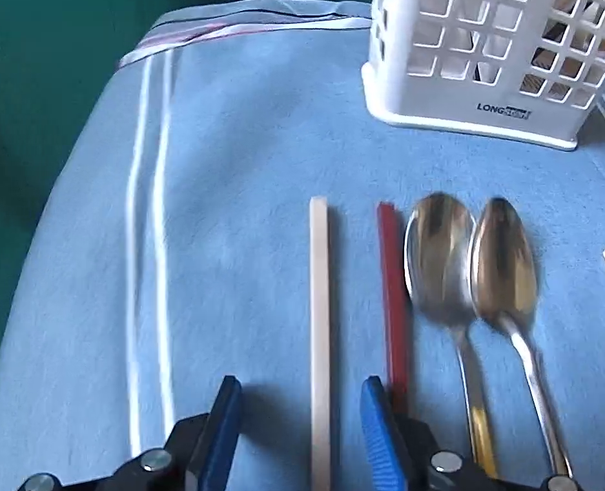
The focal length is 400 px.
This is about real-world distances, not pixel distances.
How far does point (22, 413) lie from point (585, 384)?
228 mm

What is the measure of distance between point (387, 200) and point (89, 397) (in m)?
0.147

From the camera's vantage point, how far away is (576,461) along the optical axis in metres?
0.109

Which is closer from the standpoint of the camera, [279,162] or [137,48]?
[279,162]

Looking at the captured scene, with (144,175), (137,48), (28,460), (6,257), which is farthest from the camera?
(6,257)

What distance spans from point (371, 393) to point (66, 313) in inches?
4.78

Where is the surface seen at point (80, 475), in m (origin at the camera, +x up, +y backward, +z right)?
(-0.078, -0.105, -0.078)

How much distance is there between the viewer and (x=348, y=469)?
11.2 centimetres

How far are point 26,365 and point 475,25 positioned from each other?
24.1 cm

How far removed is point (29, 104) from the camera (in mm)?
476

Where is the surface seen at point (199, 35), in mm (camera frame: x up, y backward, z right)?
(154, -253, -73)

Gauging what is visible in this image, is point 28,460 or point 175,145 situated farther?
point 175,145

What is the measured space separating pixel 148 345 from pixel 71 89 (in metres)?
0.659

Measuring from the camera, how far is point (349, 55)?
0.236m

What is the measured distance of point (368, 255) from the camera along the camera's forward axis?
0.158m

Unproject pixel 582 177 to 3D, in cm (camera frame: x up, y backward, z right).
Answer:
(4.5, -19.1, 16.4)

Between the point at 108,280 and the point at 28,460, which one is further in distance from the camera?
the point at 108,280

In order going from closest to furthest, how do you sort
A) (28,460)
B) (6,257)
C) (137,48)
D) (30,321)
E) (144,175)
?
(28,460)
(30,321)
(144,175)
(137,48)
(6,257)

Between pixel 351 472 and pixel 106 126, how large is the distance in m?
0.211

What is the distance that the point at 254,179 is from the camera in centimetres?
17.7

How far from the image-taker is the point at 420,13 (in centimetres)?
14.9

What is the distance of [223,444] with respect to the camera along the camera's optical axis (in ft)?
0.287

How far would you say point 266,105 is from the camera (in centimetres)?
20.6
